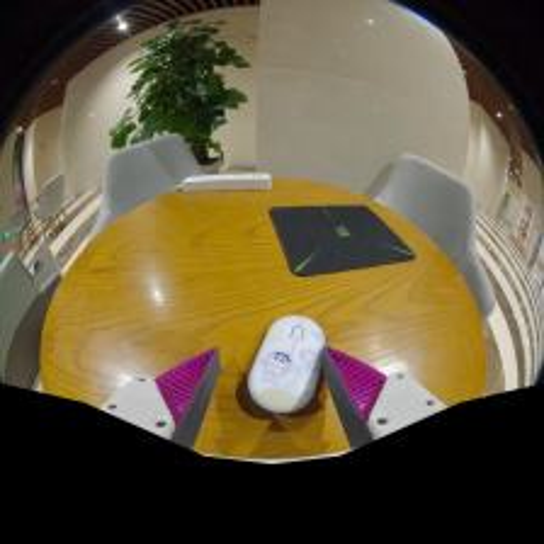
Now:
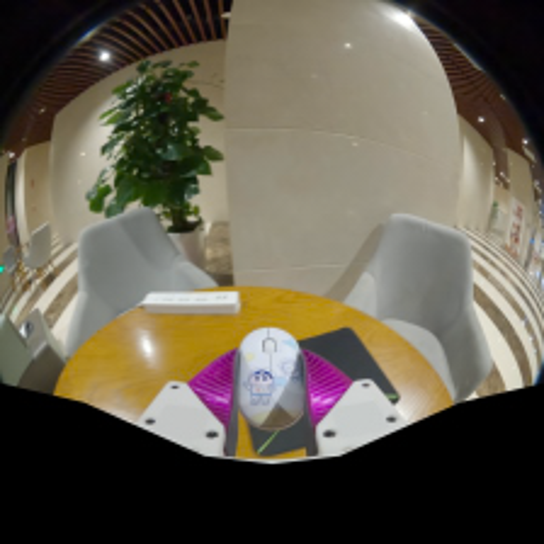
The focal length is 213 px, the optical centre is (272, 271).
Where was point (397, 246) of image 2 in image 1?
[406, 180]
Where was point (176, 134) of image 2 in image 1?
[204, 76]
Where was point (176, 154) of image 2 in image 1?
[205, 90]
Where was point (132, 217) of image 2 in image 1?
[161, 141]
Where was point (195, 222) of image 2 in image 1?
[216, 157]
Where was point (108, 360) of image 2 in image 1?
[140, 225]
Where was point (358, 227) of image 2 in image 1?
[372, 160]
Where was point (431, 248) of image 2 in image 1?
[437, 188]
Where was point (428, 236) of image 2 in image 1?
[435, 177]
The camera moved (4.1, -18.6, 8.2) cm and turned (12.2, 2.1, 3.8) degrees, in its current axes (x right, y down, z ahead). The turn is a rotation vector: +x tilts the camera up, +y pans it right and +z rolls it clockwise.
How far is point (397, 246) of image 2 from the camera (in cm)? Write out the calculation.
In image 1: (406, 180)
Lens distortion: too large to triangulate
Estimated depth ≈ 82.9 cm
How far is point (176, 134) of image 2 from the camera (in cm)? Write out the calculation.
In image 1: (204, 76)
Lens distortion: too large to triangulate
Estimated depth ≈ 103.5 cm
